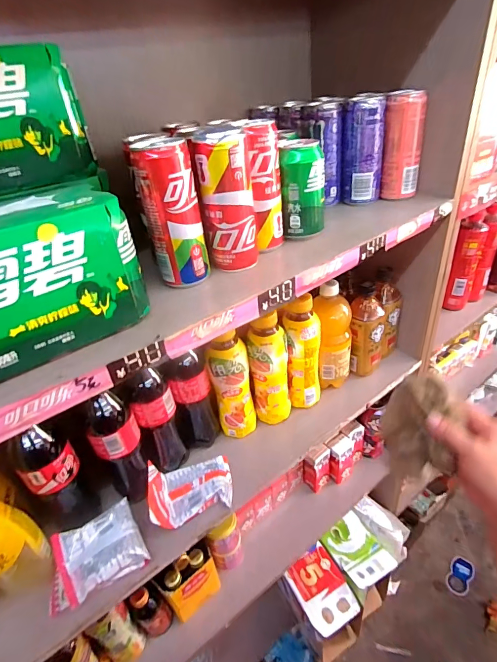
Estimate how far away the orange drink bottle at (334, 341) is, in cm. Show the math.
Edges: (329, 280), (339, 387)
Real span ≈ 19.2 cm
Span in the image = √((339 − 329)² + (387 − 280)²) = 107 px
Focal length ≈ 370 px
Depth = focal length × real span / span in the image = 370 × 19.2 / 107 = 66.4 cm
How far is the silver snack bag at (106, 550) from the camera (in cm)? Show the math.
Edges: (49, 609), (150, 557)
Real span ≈ 14.7 cm
Span in the image = √((150 − 49)² + (609 − 557)²) = 114 px
Depth = focal length × real span / span in the image = 370 × 14.7 / 114 = 47.7 cm
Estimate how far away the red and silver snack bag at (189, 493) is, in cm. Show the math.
Edges: (147, 493), (233, 493)
Real span ≈ 12.6 cm
Span in the image = 233 − 147 = 86 px
Depth = focal length × real span / span in the image = 370 × 12.6 / 86 = 54.2 cm
